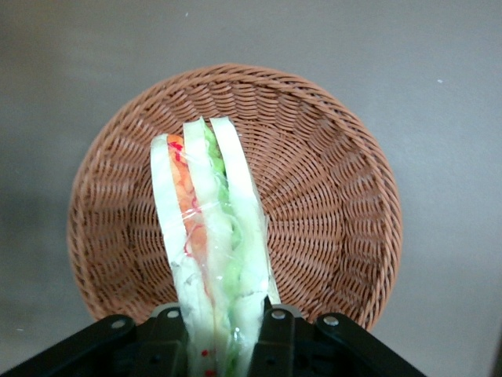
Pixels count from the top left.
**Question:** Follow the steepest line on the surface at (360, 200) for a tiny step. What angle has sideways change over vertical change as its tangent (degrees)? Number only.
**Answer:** 26

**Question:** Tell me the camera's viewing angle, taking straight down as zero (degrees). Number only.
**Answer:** 3

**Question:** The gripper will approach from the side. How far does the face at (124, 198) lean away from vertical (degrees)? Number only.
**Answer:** 33

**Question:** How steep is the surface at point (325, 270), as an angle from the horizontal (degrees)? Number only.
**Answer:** 4

